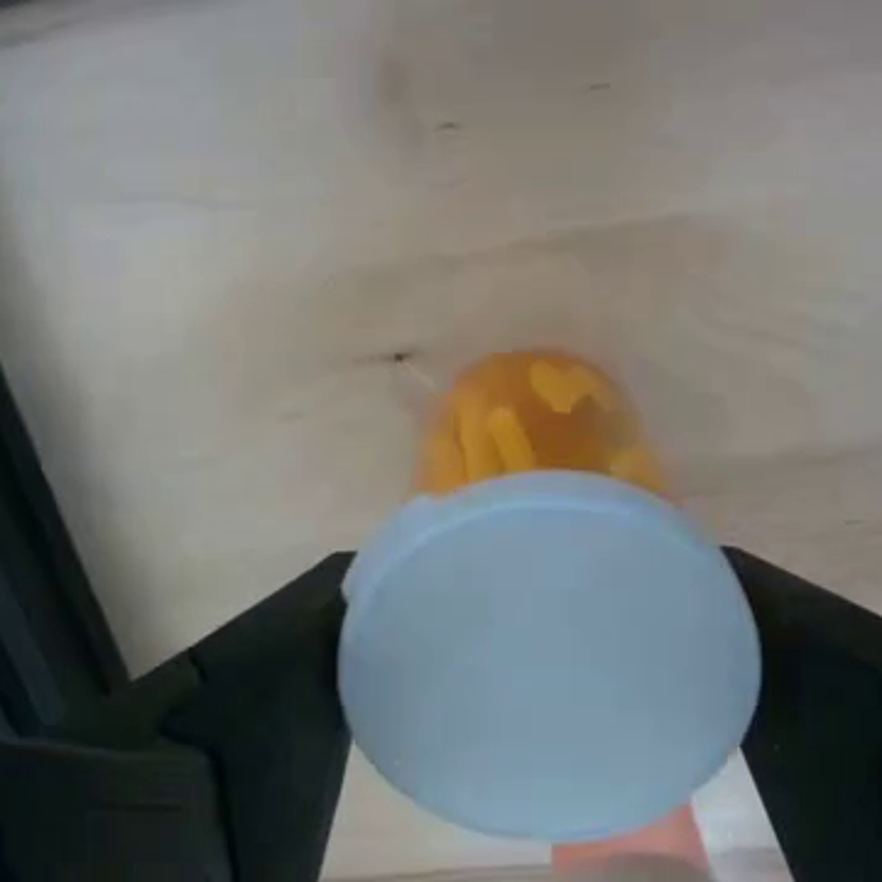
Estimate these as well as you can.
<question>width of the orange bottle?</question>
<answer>4 cm</answer>
